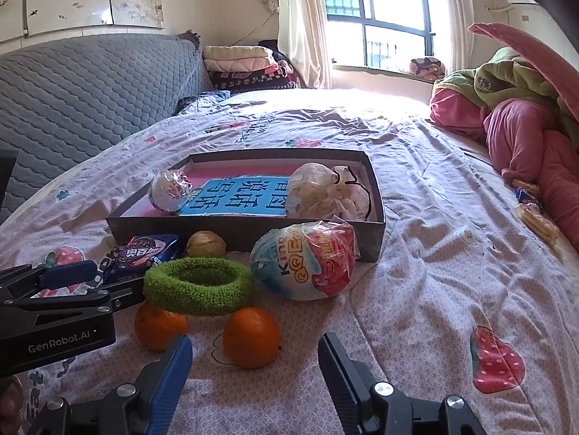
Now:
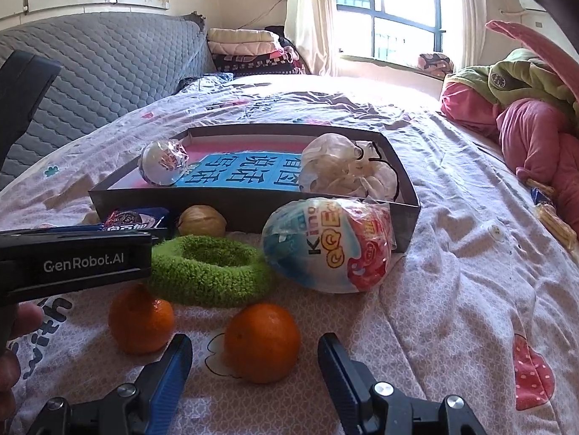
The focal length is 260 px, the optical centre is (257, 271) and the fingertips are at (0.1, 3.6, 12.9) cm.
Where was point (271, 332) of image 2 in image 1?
[254, 330]
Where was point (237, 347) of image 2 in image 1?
[230, 342]
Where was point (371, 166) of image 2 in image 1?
[348, 188]
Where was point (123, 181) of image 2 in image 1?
[134, 207]
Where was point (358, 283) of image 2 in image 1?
[325, 290]
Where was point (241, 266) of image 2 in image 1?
[223, 285]
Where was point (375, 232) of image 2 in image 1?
[332, 251]
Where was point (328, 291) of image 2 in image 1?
[302, 299]
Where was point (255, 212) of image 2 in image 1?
[250, 233]
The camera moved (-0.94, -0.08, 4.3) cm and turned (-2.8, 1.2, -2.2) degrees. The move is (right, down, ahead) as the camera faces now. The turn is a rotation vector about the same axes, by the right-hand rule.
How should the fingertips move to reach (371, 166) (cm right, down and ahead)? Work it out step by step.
Same point in image 1: (348, 188)
Lens distortion: too large to triangulate
Depth ~ 18.7 cm
Right of the camera ~ 9.5 cm
Down from the camera ~ -8.7 cm
Offset = (right, down, depth) - fingertips = (9.5, -8.7, 18.7) - (0.1, 3.6, 12.9) = (9.4, -12.3, 5.8) cm
Is that point where the fingertips would close? no
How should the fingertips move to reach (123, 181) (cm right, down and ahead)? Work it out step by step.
Same point in image 1: (134, 207)
Lens distortion: too large to triangulate
Depth ~ 27.0 cm
Right of the camera ~ -16.2 cm
Down from the camera ~ -10.9 cm
Offset = (right, down, depth) - fingertips = (-16.2, -10.9, 27.0) - (0.1, 3.6, 12.9) = (-16.3, -14.5, 14.1) cm
Is that point where the fingertips would close? no
